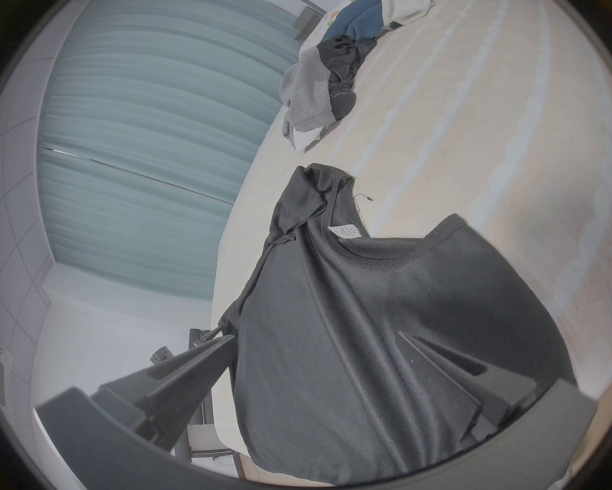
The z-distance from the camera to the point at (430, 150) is 12.8 centimeters.
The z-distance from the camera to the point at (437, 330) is 8.9 centimeters.
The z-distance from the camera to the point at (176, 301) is 205.5 centimeters.
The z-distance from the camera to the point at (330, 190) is 23.6 centimeters.
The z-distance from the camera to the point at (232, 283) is 62.9 centimeters.
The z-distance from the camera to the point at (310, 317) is 20.3 centimeters.
